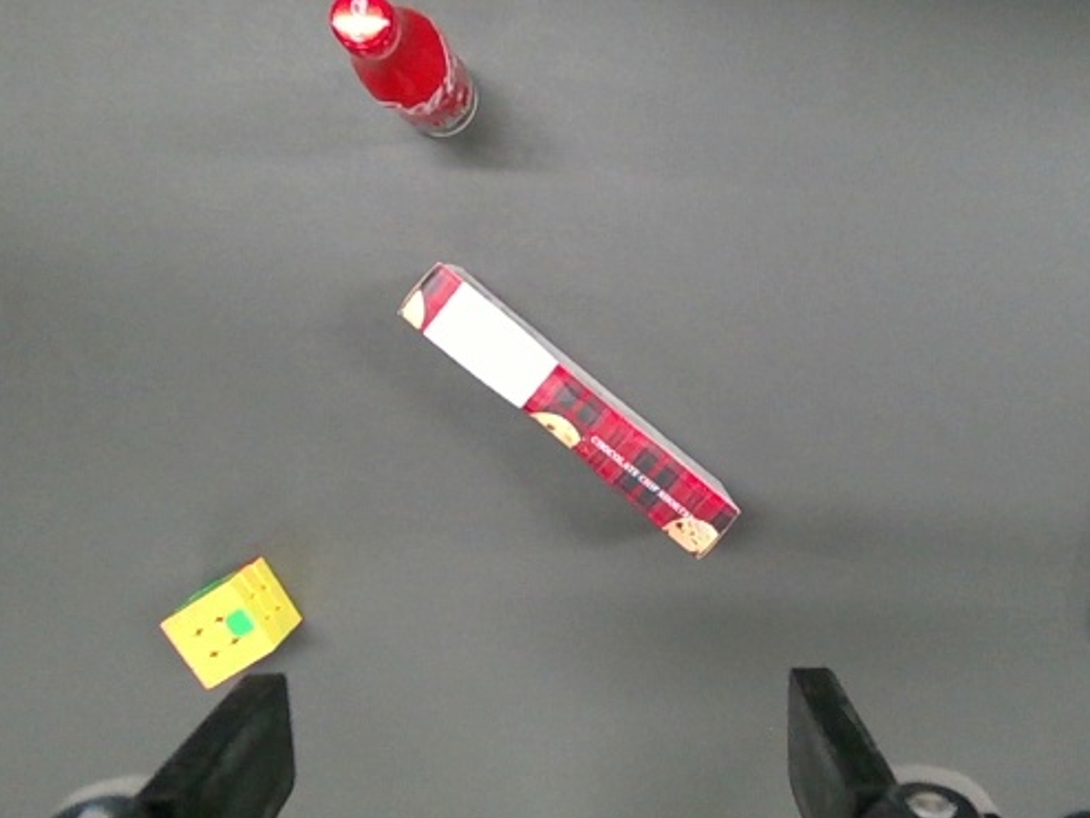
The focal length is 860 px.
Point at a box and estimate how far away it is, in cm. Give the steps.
Pixel: (449, 309)
Endpoints: (420, 283), (724, 533)
Size in pixels = sqrt((724 - 420)^2 + (533 - 283)^2) = 394 px
True size ≈ 22.9 cm
Depth = focal length * true size / size in pixels = 860 * 22.9 / 394 = 50.0 cm
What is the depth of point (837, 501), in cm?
57.7
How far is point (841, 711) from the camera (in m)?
0.128
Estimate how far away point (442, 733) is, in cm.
60.8
